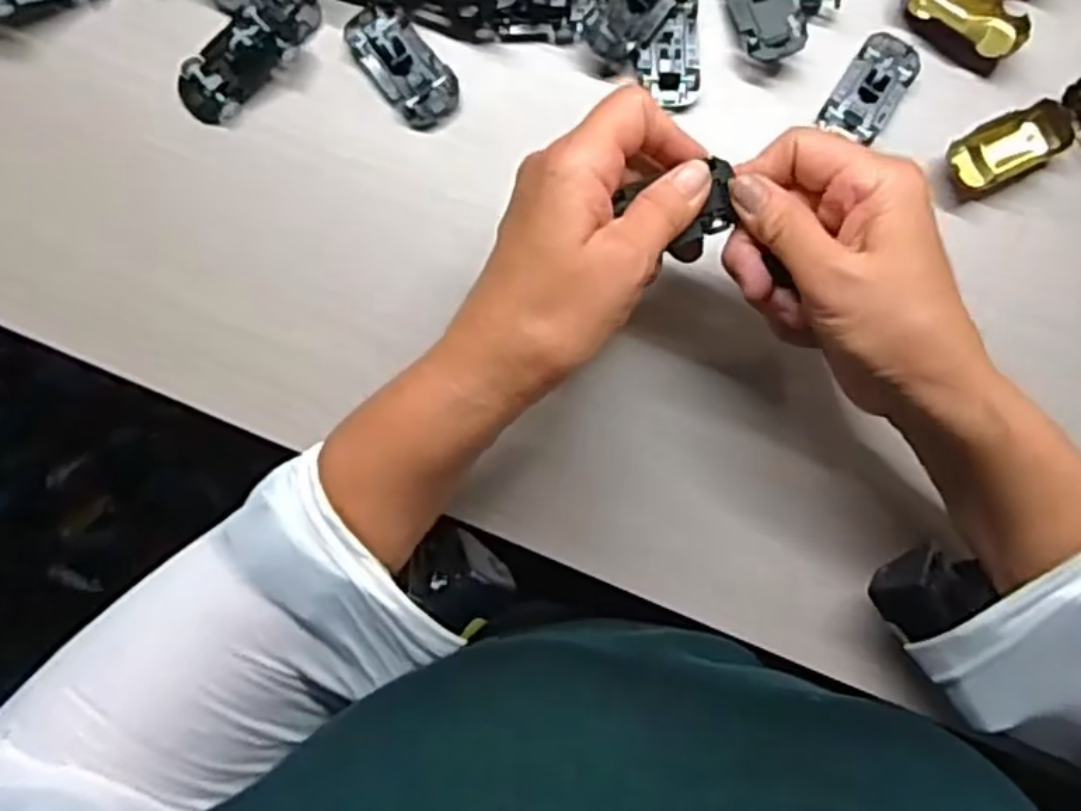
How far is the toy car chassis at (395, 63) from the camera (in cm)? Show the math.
Edges: (355, 16), (449, 120)
Real span ~ 6.8 cm
Span in pixels = sqrt((449 - 355)**2 + (120 - 16)**2) = 140 px
Focal length ~ 870 px
Depth = focal length * real span / span in pixels = 870 * 6.8 / 140 = 42.3 cm
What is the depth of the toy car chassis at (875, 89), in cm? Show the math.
Edges: (902, 39), (843, 134)
Real span ~ 5.6 cm
Span in pixels = sqrt((902 - 843)**2 + (134 - 39)**2) = 112 px
Depth = focal length * real span / span in pixels = 870 * 5.6 / 112 = 43.5 cm
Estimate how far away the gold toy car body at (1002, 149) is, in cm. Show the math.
Edges: (948, 179), (1072, 116)
Real span ~ 6.9 cm
Span in pixels = sqrt((1072 - 948)**2 + (179 - 116)**2) = 139 px
Depth = focal length * real span / span in pixels = 870 * 6.9 / 139 = 43.2 cm
